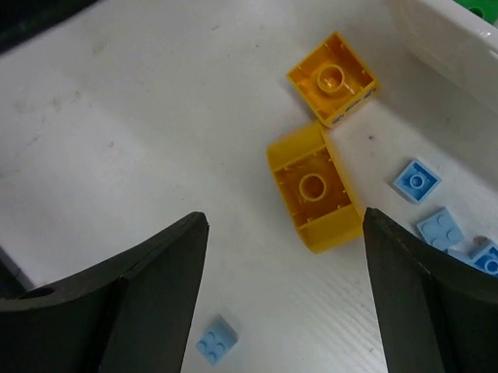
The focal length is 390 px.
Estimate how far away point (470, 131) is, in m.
0.180
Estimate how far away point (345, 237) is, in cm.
18.1
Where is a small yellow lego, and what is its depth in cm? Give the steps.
Location: (323, 206)
Edges: (289, 134), (341, 244)
Span in pixels = √((341 - 289)² + (244 - 134)²) = 122 px
Real span ≈ 5.8 cm
Distance from the camera = focal length × real span / span in pixels = 390 × 5.8 / 122 = 18.5 cm
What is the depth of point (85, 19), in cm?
24.8
